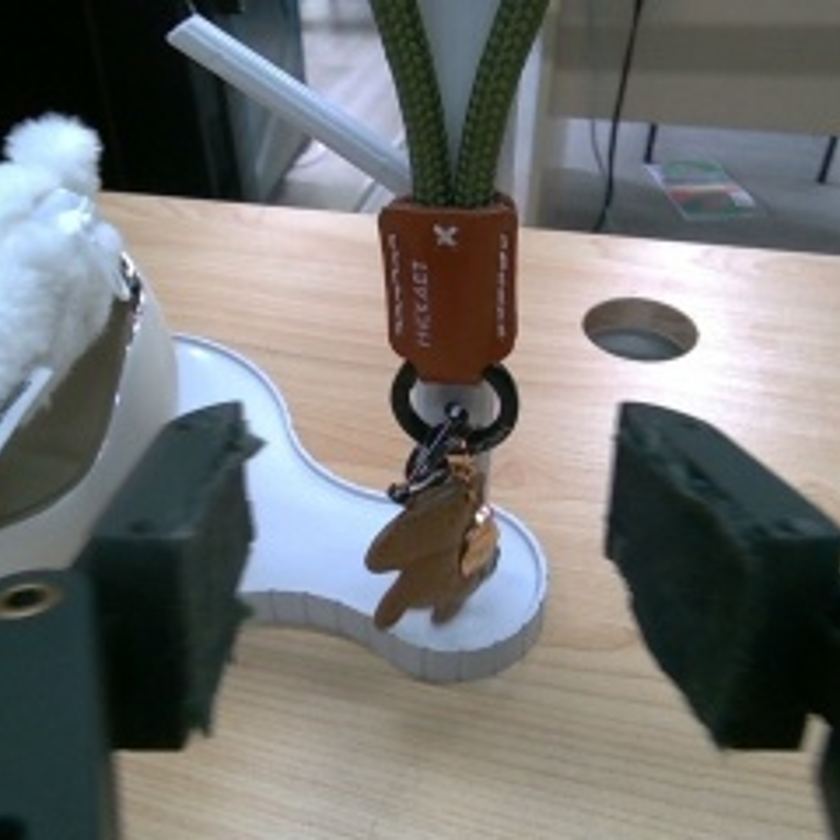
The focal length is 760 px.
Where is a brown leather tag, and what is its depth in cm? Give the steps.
Pixel: (446, 243)
Edge pixels: (385, 293), (511, 289)
Apparent size = √((511 - 385)² + (293 - 289)²) = 126 px
Physical size ≈ 2.5 cm
Depth = focal length × physical size / apparent size = 760 × 2.5 / 126 = 15.1 cm
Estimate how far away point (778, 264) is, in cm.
37.7
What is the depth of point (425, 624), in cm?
21.6
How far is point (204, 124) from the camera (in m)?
1.402
